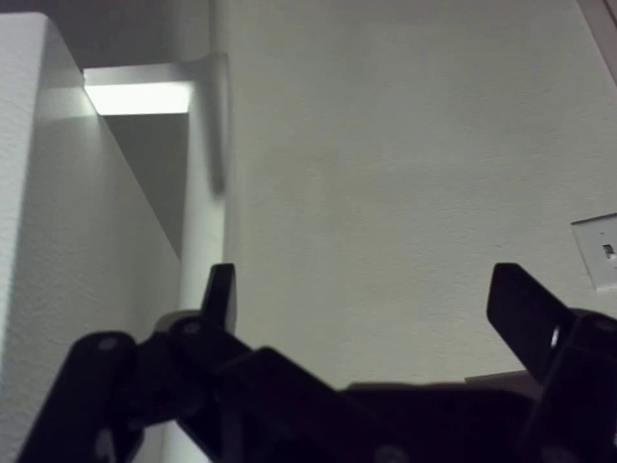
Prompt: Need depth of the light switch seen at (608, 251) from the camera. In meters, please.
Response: The camera is 0.806 meters from the light switch seen at (608, 251).

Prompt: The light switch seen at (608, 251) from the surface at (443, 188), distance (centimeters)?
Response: I'd say 28.1 centimeters.

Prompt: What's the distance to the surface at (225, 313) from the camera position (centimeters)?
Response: It's roughly 12.6 centimeters from the lens.

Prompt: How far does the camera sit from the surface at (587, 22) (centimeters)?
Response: Roughly 98.1 centimeters.

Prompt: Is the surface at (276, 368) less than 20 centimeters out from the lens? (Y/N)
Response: Y

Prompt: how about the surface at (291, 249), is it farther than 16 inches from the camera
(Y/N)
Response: Y

